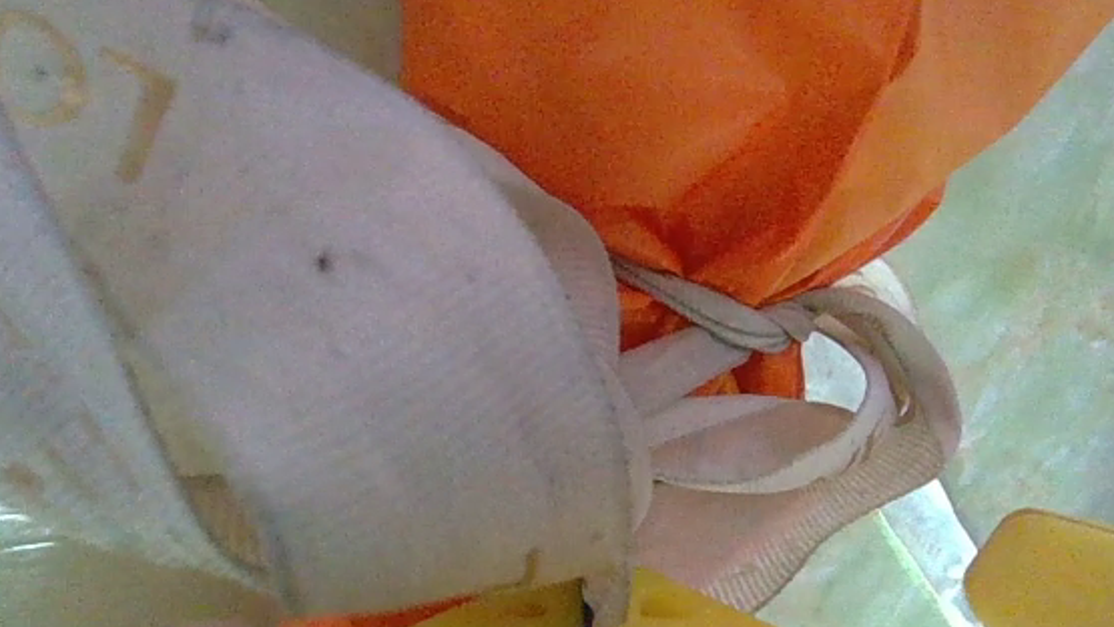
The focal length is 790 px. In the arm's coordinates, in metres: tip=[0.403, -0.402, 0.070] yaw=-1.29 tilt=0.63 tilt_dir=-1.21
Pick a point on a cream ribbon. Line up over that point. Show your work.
Cream ribbon: at (344, 416)
Spot straight below the gripper: (419, 384)
Gap right in the picture ~ -0.029 m
Gap up in the picture ~ 0.036 m (measured in the arm's xy plane; from this camera angle, the point appears below the landing spot)
Picture right, in the arm's axes = (cos(yaw), sin(yaw)) = (cos(-1.29), sin(-1.29)) = (0.277, -0.961)
Picture up, in the arm's axes = (-sin(yaw), cos(yaw)) = (0.961, 0.277)
Move = gap right * picture right + gap up * picture up = -0.029 * (0.277, -0.961) + 0.036 * (0.961, 0.277) = (0.027, 0.038) m
Goal = tip + move = (0.403, -0.402) + (0.027, 0.038) = (0.430, -0.364) m
Length of the move = sqrt(0.027**2 + 0.038**2) = 0.047 m
Lined up to begin with (within 0.02 m)? 0.047 >= 0.02, so no
